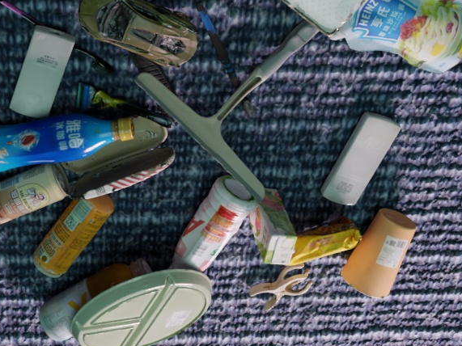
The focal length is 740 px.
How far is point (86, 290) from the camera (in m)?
1.121
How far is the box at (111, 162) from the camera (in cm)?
103.7
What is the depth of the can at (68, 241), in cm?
110.2
